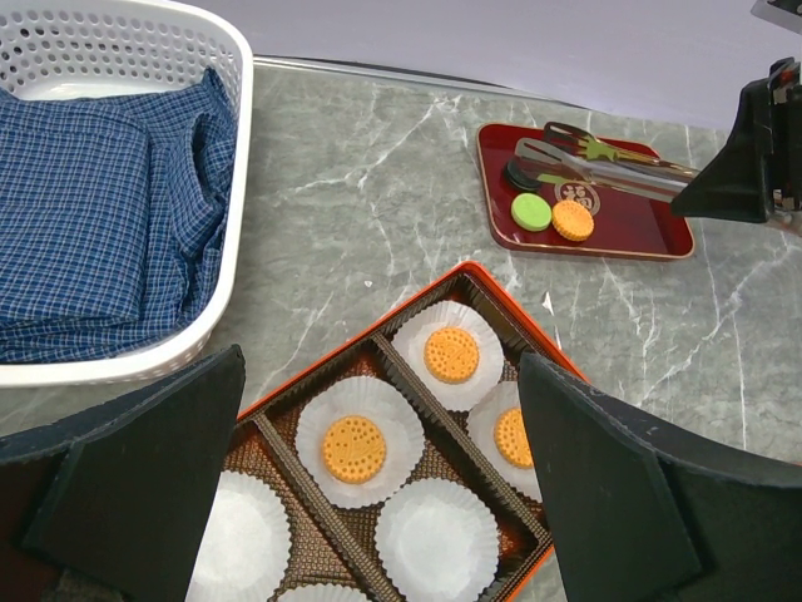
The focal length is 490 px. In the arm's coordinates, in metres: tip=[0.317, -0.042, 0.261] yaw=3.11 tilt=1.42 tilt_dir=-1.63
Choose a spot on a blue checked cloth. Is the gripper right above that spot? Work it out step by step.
Blue checked cloth: pixel (113, 300)
Where the gripper would land: (322, 490)
Gap right in the image: about -0.159 m
Gap up in the image: about 0.112 m
Image right, in the arm's axes = (cos(yaw), sin(yaw)) = (cos(3.11), sin(3.11)) = (-1.000, 0.032)
Image up, in the arm's axes = (-sin(yaw), cos(yaw)) = (-0.032, -1.000)
Move = gap right * image right + gap up * image up = -0.159 * (-1.000, 0.032) + 0.112 * (-0.032, -1.000) = (0.155, -0.117) m
Target = tip + move = (0.317, -0.042) + (0.155, -0.117) = (0.472, -0.159) m
Length of the move = sqrt(0.155^2 + (-0.117)^2) = 0.194 m
Lined up (within 0.02 m)? 0.194 >= 0.02, so no
